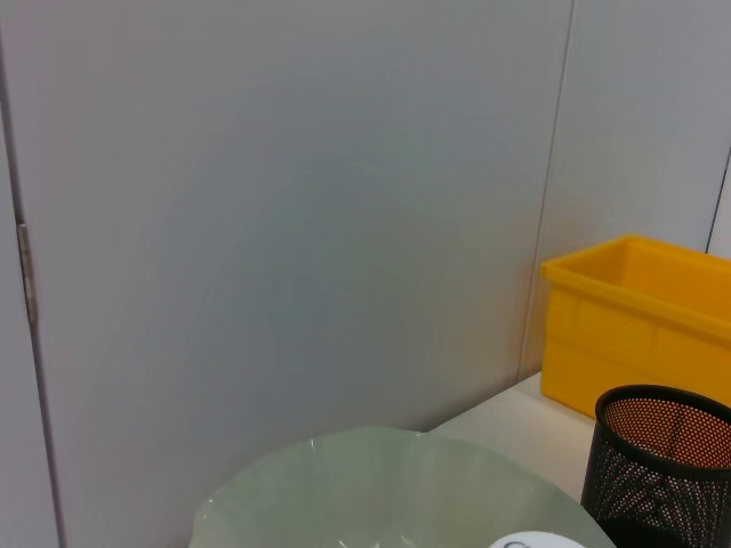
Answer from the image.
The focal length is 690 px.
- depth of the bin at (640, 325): 0.511 metres.
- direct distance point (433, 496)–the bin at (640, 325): 0.206 metres.
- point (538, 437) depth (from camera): 0.545 metres.
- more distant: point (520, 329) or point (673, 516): Point (520, 329).
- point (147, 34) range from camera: 0.312 metres.
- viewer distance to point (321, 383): 0.458 metres.
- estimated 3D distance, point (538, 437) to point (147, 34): 0.405 metres.
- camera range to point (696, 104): 0.739 metres.
